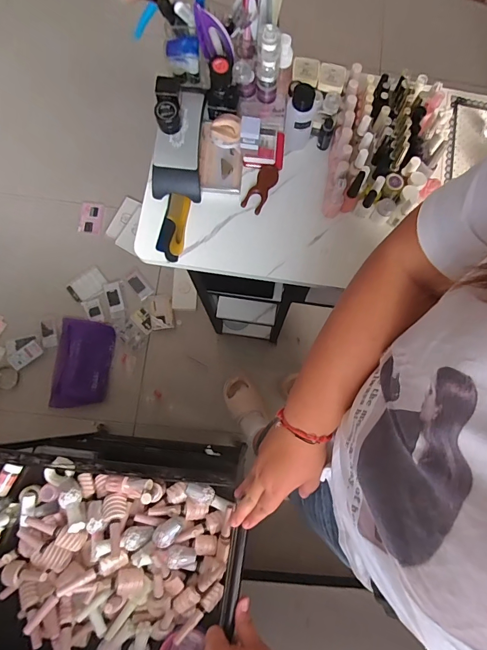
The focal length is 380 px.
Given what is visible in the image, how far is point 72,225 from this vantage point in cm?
148.2

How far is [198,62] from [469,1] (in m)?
1.800

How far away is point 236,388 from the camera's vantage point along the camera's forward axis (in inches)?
50.78

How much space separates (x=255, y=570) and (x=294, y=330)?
2.683 ft

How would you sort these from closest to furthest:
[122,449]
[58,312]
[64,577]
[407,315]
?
[407,315], [64,577], [122,449], [58,312]

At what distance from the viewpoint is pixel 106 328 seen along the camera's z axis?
54.29 inches

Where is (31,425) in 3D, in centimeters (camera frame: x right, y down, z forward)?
(-70.6, 34.5, 134.9)

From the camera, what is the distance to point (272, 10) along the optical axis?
599 millimetres

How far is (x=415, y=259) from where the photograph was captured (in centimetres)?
32.7

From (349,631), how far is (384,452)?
0.918m

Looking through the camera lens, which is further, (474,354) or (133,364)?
(133,364)

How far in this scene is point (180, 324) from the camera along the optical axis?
1402 millimetres

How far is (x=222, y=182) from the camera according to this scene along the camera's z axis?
0.709 metres

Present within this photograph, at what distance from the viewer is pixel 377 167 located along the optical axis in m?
0.649

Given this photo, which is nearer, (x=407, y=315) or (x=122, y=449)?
(x=407, y=315)

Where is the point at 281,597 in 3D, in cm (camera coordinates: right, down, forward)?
(11.2, 76.0, 101.4)

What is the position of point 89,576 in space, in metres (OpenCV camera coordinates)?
(-0.230, 0.385, 0.589)

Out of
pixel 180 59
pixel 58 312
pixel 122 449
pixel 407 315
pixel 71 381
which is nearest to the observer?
pixel 407 315

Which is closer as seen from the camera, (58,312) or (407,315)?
(407,315)

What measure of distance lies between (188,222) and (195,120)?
0.170 meters

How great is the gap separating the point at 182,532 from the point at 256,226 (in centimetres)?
54.2

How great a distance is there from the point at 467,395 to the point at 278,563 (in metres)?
1.282

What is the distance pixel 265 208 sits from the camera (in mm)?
683
